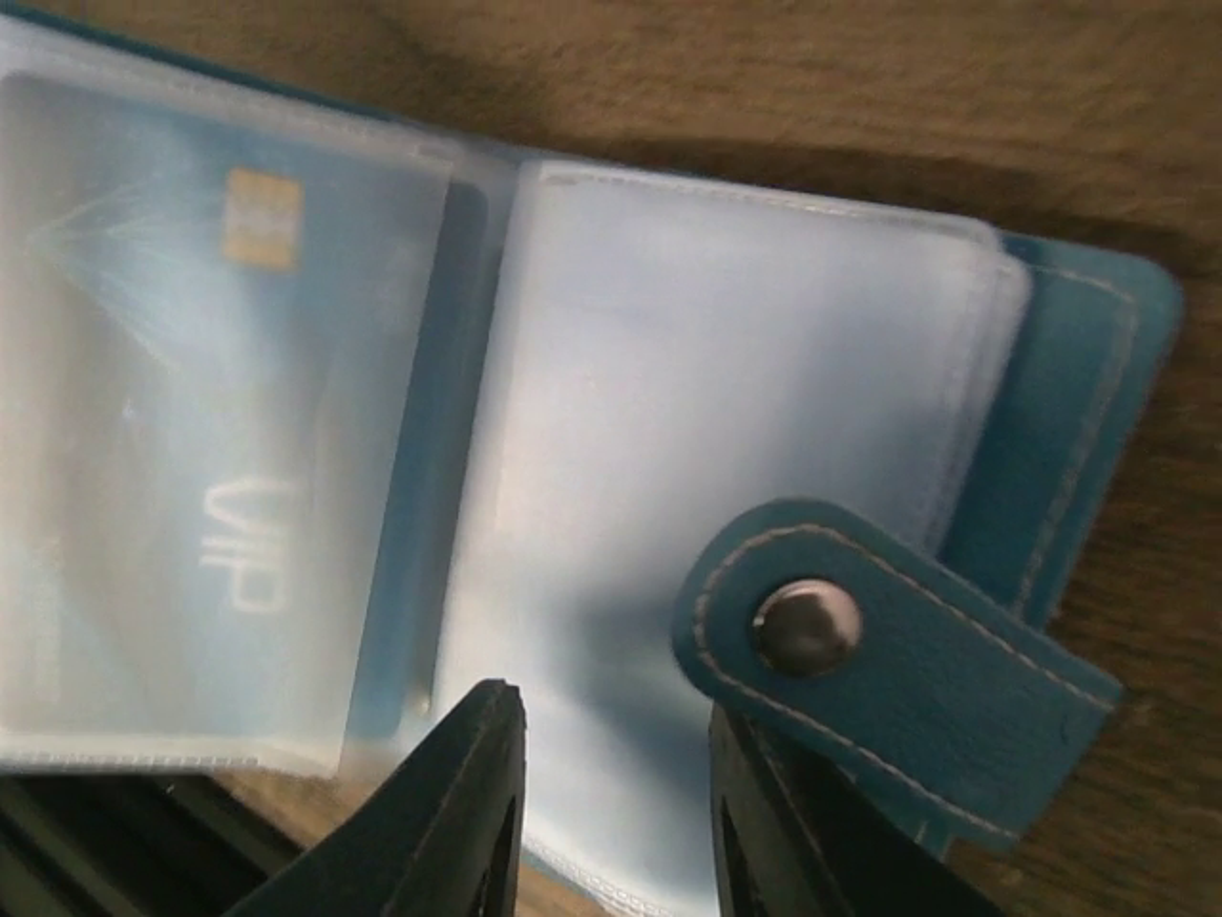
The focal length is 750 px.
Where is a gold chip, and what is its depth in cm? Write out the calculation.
Position in the image: (260, 201)
Endpoints: (257, 266), (266, 175)
Apparent size = sqrt((266 - 257)**2 + (266 - 175)**2) = 91 px
True size ~ 1.1 cm
Depth = focal length * true size / apparent size = 750 * 1.1 / 91 = 9.1 cm
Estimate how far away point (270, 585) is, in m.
0.10
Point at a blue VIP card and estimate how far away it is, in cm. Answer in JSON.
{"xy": [214, 281], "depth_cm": 9.1}
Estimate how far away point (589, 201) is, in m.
0.09
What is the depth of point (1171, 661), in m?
0.08
